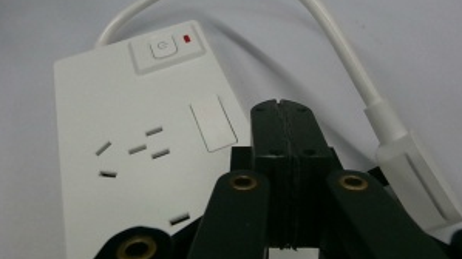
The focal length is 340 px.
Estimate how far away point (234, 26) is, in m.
0.231
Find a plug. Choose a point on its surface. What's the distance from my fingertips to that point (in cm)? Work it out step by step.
Where the fingertips would meet: pixel (276, 125), depth ≈ 11.2 cm
Plug: pixel (408, 167), depth ≈ 12.2 cm
Ahead = object depth - fingertip depth = 12.2 - 11.2 = 1.0 cm
Right of the fingertips ≈ 4.9 cm
Down from the fingertips ≈ 1.6 cm
Straight-line distance = √(ahead² + right² + down²) = √(1.0² + 4.9² + 1.6²) = 5.3 cm
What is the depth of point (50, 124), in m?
0.188
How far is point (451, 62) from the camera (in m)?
0.201
